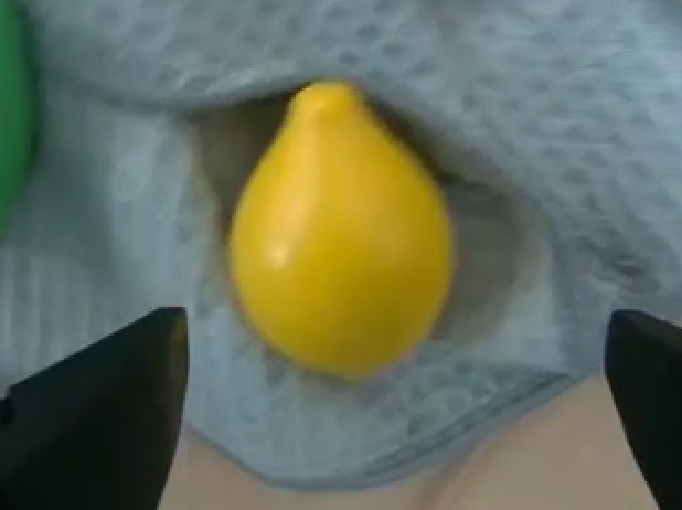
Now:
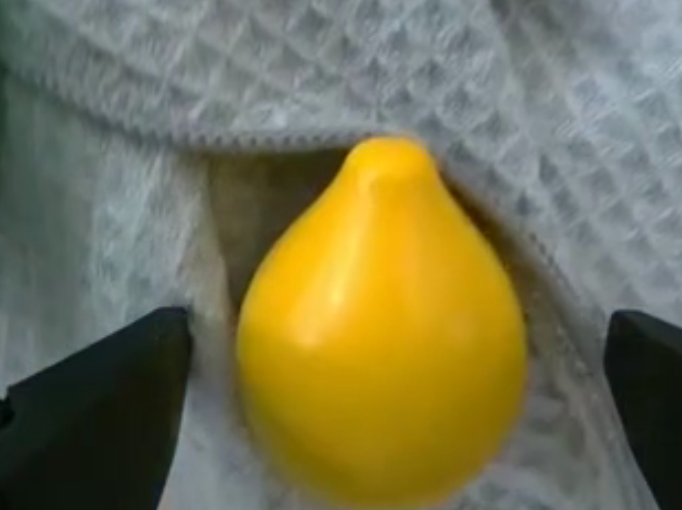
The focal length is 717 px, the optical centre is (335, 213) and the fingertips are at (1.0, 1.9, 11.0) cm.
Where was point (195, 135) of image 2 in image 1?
[184, 99]
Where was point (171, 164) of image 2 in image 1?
[168, 124]
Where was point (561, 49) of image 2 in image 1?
[468, 2]
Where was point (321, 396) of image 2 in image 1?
[297, 295]
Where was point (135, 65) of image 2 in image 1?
[133, 52]
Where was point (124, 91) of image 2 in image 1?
[127, 73]
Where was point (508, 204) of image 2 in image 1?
[445, 129]
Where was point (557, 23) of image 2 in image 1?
out of view
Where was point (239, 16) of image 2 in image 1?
[208, 7]
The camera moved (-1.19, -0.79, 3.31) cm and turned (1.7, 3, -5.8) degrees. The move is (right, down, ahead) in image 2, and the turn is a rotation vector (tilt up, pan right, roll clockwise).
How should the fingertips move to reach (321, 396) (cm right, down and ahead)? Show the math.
In image 1: (297, 295)
Lens distortion: small
Without the rotation = (297, 295) rotated by (-1.7, -3, 5.8) degrees = (250, 311)
Parallax in y = 311 - 396 = -85 px
Pixels from centre = 311 - 213 = 98 px
Depth = (focal length * move down - pixels from centre * move ahead) / parallax = (717 * (-0.79) - 98 * 3.31) / (-85) = (-566.43 - 324.38) / (-85) = -890.81 / (-85) = 10.5 cm
Right of the camera = (x - centre x) * depth / focal length = (321 - 335) * 10.5 / 717 = -0.2 cm
Down from the camera = (y - centre y) * depth / focal length = (396 - 213) * 10.5 / 717 = 2.7 cm
Offset = (right, down, depth) - fingertips = (-0.2, 2.7, 10.5) - (1.0, 1.9, 11.0) = (-1.2, 0.8, -0.5) cm
Is that point where the fingertips would close? yes
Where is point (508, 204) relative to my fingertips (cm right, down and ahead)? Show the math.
In image 1: (445, 129)
Lens distortion: small
Without the rotation = (445, 129) rotated by (-1.7, -3, 5.8) degrees = (413, 161)
Parallax in x = 413 - 508 = -95 px
Pixels from centre = 413 - 335 = 78 px
Depth = (focal length * move right - pixels from centre * move ahead) / parallax = (717 * (-1.19) - 78 * 3.31) / (-95) = (-853.23 - 258.18) / (-95) = -1111.41 / (-95) = 11.7 cm
Right of the camera = (x - centre x) * depth / focal length = (508 - 335) * 11.7 / 717 = 2.8 cm
Down from the camera = (y - centre y) * depth / focal length = (204 - 213) * 11.7 / 717 = -0.1 cm
Offset = (right, down, depth) - fingertips = (2.8, -0.1, 11.7) - (1.0, 1.9, 11.0) = (1.8, -2.0, 0.7) cm
Is that point where the fingertips would close? maybe
